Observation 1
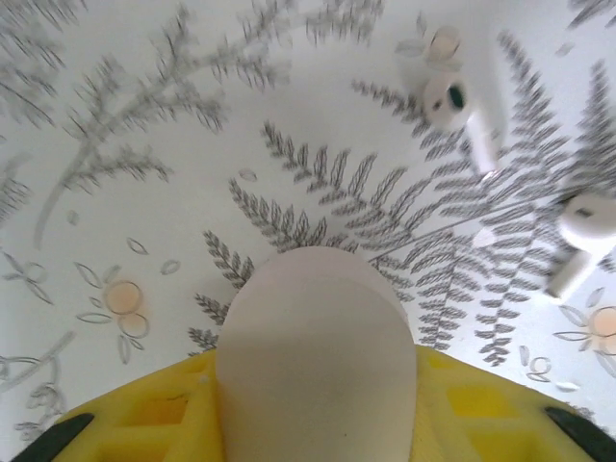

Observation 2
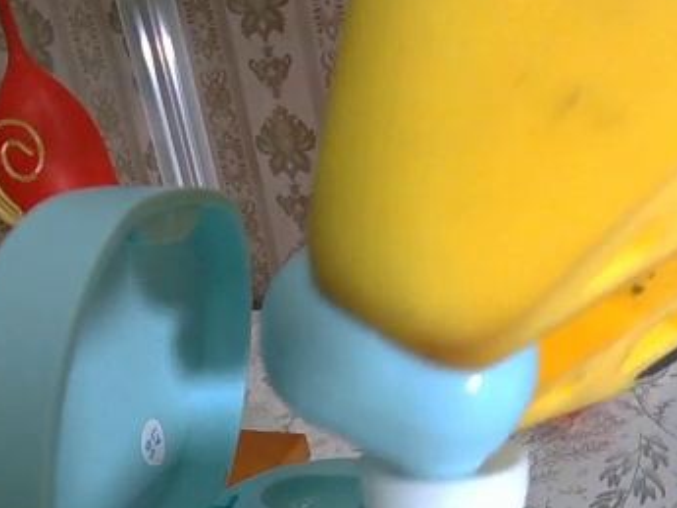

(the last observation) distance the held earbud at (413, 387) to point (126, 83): 78cm.
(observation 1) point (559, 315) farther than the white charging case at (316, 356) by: 4cm.
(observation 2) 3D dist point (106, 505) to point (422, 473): 3cm.
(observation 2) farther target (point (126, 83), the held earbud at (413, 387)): Point (126, 83).
